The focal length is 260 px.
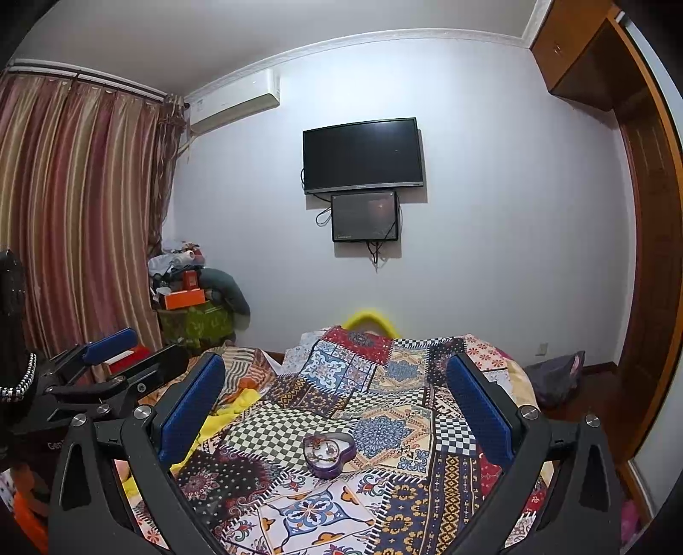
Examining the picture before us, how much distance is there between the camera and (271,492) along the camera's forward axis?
331 millimetres

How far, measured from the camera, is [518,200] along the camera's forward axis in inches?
48.99

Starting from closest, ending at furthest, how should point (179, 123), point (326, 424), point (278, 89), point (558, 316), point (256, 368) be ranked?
point (326, 424) < point (256, 368) < point (558, 316) < point (278, 89) < point (179, 123)

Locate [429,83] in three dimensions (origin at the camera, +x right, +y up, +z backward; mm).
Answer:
(626, 1283, -1265)

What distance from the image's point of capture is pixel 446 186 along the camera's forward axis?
1.378 meters

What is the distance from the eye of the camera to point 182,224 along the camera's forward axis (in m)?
2.023

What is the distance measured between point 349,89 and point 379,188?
2.516 feet

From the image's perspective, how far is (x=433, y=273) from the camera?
148.9cm

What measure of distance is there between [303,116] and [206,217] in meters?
1.095

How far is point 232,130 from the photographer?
174.3cm

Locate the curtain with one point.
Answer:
(77, 214)

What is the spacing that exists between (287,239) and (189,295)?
757 mm

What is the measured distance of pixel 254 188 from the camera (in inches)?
69.21

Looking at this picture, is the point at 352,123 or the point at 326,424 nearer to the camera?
the point at 326,424

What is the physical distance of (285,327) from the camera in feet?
6.071

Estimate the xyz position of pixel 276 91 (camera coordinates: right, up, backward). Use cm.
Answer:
(-41.3, 139.2, -152.9)

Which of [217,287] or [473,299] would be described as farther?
[217,287]

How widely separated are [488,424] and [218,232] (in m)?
2.111
